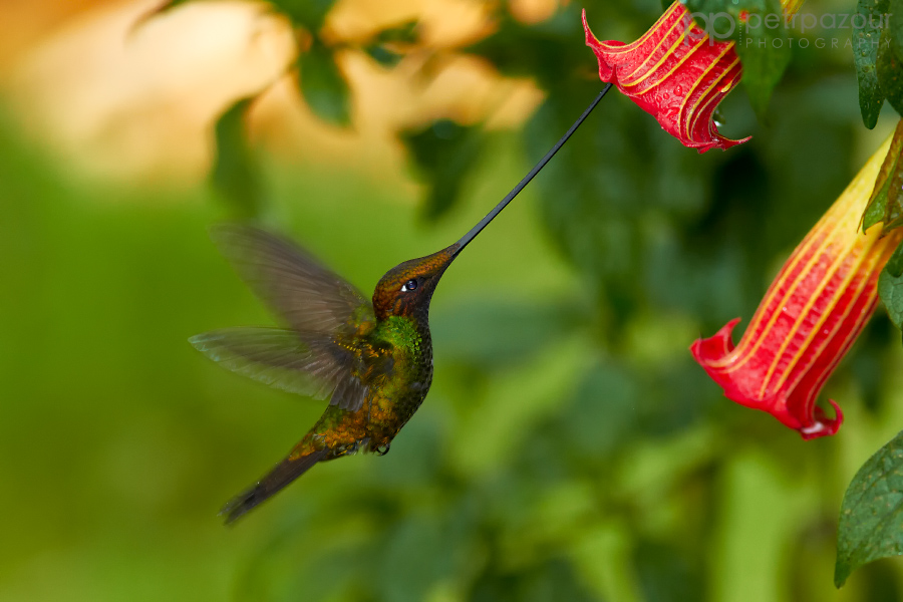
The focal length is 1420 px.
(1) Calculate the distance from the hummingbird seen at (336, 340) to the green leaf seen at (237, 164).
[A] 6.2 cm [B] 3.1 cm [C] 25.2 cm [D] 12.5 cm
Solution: [D]
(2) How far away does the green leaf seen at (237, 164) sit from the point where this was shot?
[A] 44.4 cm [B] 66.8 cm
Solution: [B]
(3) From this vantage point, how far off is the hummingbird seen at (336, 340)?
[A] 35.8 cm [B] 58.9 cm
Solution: [B]
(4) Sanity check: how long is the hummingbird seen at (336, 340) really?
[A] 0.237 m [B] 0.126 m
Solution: [A]
